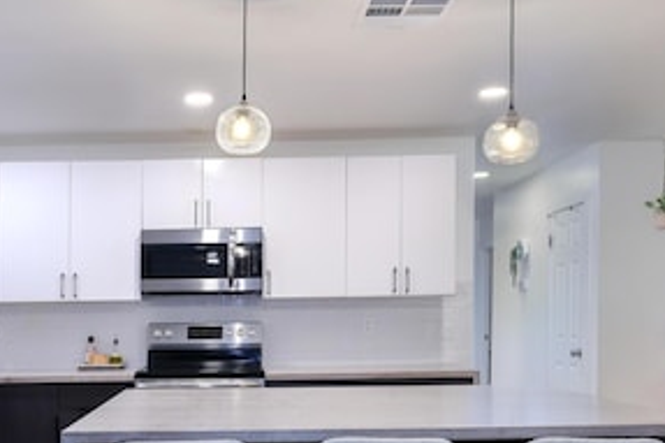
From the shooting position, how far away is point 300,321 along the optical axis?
16.1 feet

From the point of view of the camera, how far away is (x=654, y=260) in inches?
216

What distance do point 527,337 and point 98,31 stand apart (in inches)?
195

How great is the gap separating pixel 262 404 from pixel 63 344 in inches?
108

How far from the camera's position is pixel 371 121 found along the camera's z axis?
15.5 feet

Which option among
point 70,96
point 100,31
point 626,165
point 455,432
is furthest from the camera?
point 626,165

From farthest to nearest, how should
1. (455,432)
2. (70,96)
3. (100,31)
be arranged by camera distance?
(70,96), (100,31), (455,432)

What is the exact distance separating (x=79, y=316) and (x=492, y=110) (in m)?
2.98

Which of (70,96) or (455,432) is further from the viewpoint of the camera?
(70,96)

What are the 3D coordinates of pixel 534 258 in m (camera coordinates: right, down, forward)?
(1.77, 0.37, 6.68)

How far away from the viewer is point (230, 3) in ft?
9.69

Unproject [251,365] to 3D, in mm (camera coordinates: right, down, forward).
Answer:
(-542, 955, 4649)

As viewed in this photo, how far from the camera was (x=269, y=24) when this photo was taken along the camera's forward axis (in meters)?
3.18

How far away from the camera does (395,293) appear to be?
4.67 m

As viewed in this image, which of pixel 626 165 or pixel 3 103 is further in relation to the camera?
pixel 626 165

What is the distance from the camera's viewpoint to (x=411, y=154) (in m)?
5.04

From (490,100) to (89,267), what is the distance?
2.64m

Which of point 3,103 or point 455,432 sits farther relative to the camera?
point 3,103

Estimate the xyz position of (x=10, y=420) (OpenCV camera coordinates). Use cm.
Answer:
(-195, 120, 406)

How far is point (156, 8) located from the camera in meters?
2.96

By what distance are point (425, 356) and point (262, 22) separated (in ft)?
8.79

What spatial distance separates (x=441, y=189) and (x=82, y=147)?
2.45 m

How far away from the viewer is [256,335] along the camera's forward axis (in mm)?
4796
